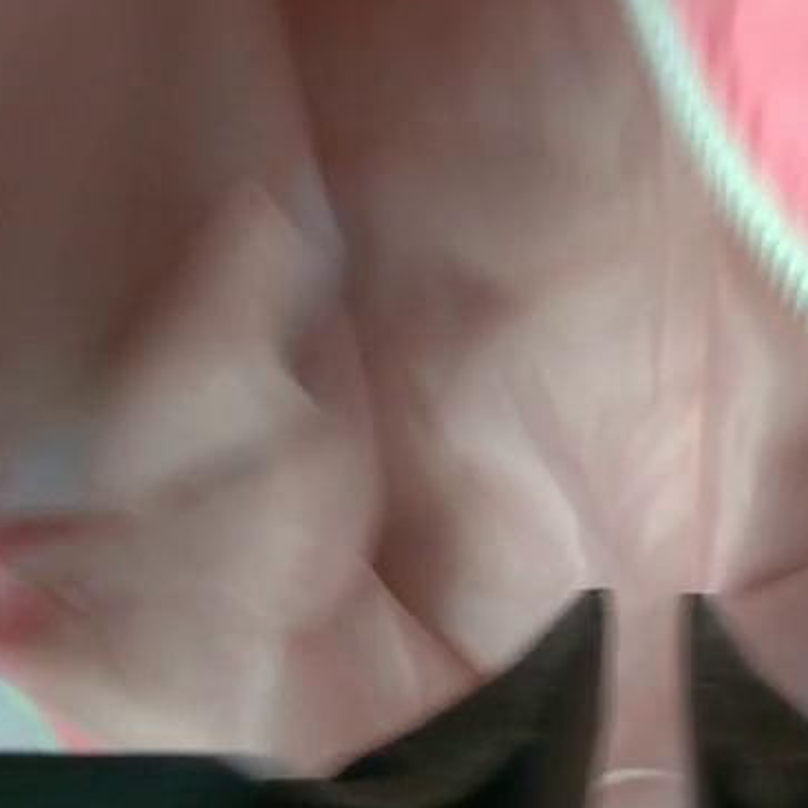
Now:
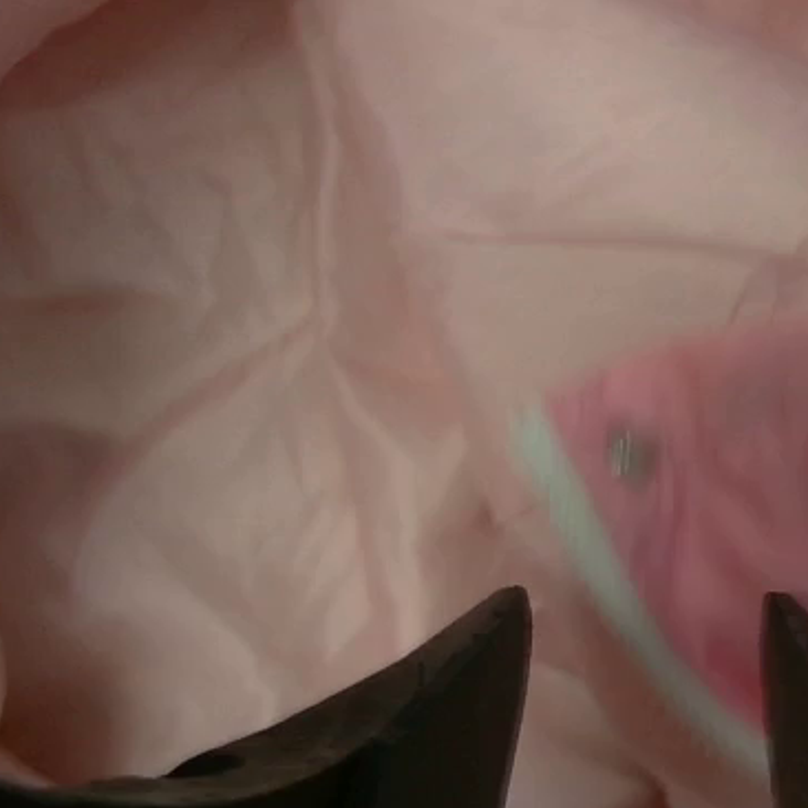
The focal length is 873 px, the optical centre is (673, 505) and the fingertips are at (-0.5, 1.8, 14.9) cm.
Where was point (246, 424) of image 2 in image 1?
[618, 297]
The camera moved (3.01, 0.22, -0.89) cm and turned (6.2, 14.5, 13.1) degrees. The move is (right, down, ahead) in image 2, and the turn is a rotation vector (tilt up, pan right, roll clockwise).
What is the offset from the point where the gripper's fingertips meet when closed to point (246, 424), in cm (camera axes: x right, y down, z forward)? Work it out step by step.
Same point in image 1: (618, 297)
Lens distortion: small
Corrected for the turn = (618, 297) rotated by (-6.2, -14.5, -13.1) degrees = (355, 430)
Shift in x = 355 - 246 = 109 px
Pixels from centre = 355 - 673 = -318 px
Depth = (focal length × move right - pixels from centre × move ahead) / shift = (873 × 3.01 - (-318) × (-0.89)) / 109 = (2627.73 - 283.02) / 109 = 2344.71 / 109 = 21.5 cm
Right of the camera = (x - centre x) × depth / focal length = (246 - 673) × 21.5 / 873 = -10.5 cm
Down from the camera = (y - centre y) × depth / focal length = (424 - 505) × 21.5 / 873 = -2.0 cm
From the fingertips = (right, down, depth) - fingertips = (-10.5, -2.0, 21.5) - (-0.5, 1.8, 14.9) = (-10.0, -3.8, 6.6) cm
If I closed now, would that point be between the fingertips? no
